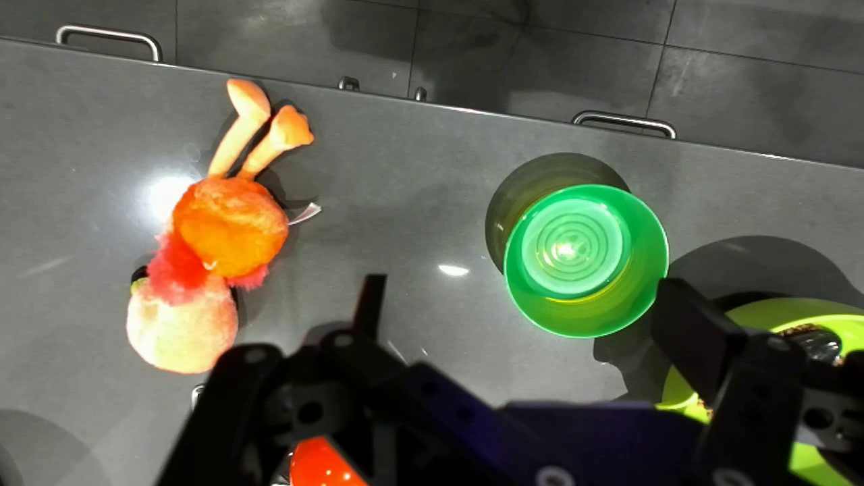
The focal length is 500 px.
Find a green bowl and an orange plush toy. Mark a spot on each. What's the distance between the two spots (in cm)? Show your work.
Green bowl: pixel (586, 252), depth ≈ 41.1 cm
Orange plush toy: pixel (223, 238), depth ≈ 35.3 cm
Offset in the image plane ≈ 27.6 cm
Depth offset = 41.1 - 35.3 = 5.8 cm
Distance = √(offset in the image plane² + depth offset²) = √(27.6² + 5.8²) = 28.2 cm
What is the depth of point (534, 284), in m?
0.42
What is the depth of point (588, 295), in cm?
41.9
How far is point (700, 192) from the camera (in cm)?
39.9
